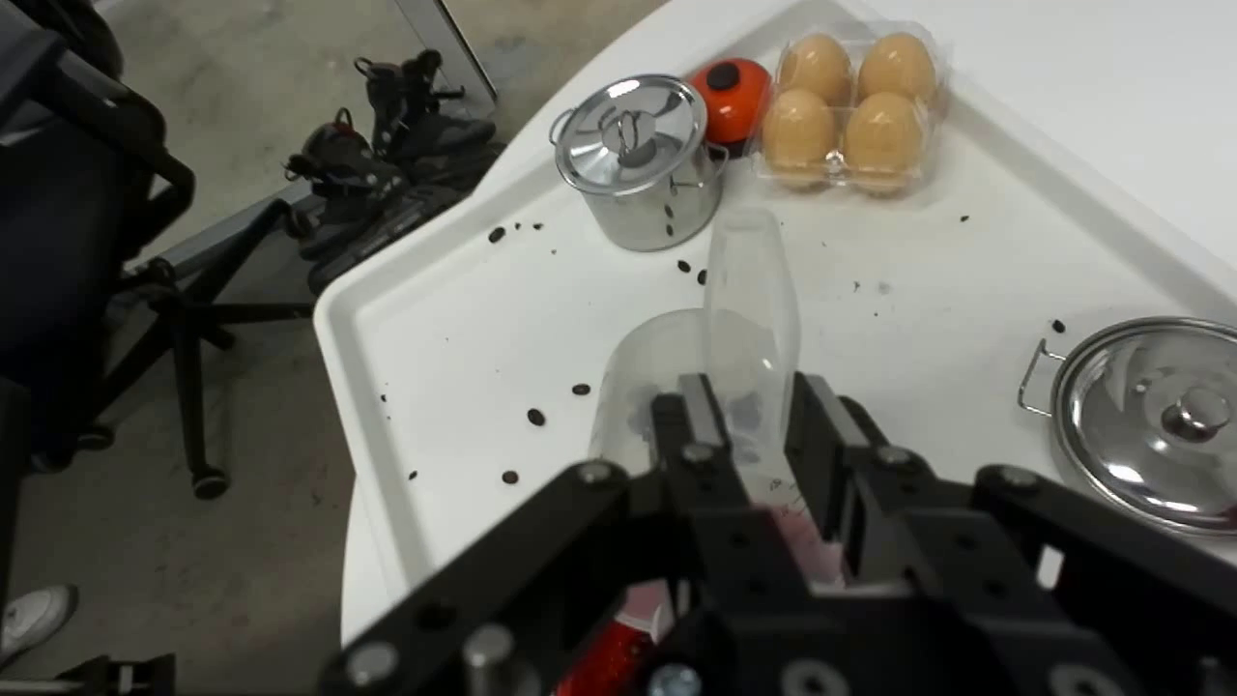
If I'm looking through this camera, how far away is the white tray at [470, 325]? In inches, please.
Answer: 19.6 in or so.
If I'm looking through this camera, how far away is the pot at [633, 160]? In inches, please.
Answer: 16.6 in or so.
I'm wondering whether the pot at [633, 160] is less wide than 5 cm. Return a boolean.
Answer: False
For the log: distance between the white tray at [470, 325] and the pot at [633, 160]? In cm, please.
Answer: They're about 16.6 cm apart.
